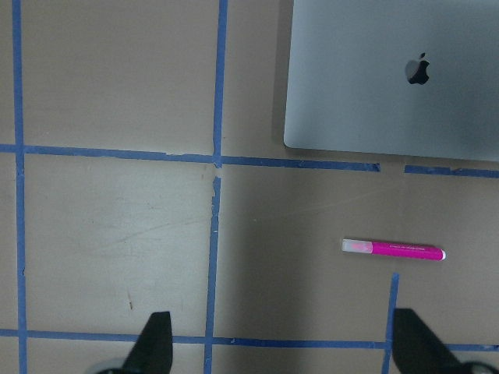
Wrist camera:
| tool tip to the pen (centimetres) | 34.9 |
